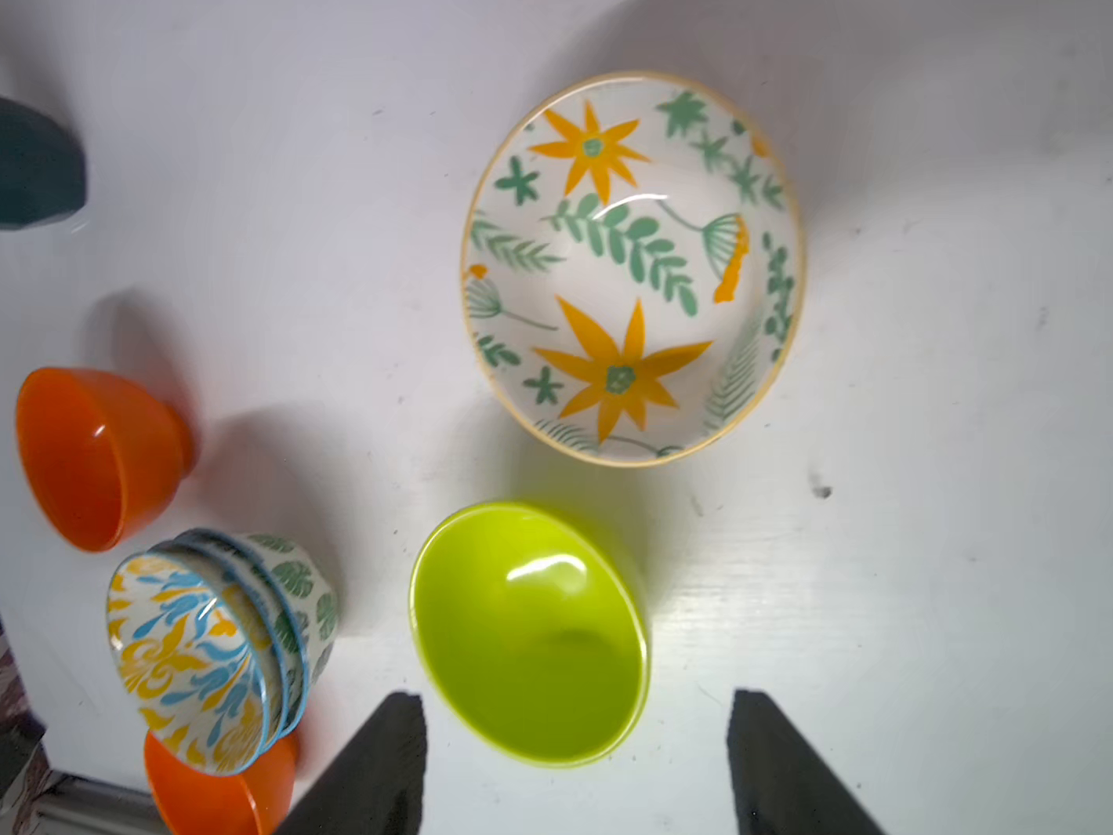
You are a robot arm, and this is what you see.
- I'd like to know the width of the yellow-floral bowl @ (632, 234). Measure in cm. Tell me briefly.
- Something like 12.3 cm.
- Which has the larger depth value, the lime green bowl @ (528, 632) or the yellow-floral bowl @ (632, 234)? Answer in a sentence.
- The lime green bowl sits farther back.
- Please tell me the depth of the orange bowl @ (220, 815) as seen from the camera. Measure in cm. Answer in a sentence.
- The depth is 36.5 cm.
